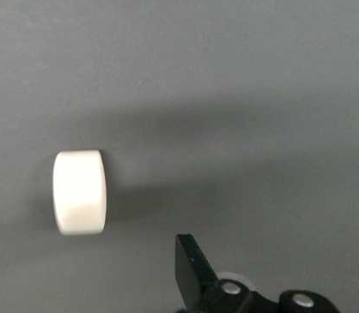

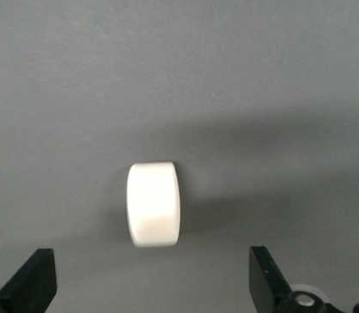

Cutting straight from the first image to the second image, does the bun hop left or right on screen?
Right

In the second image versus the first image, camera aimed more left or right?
Left

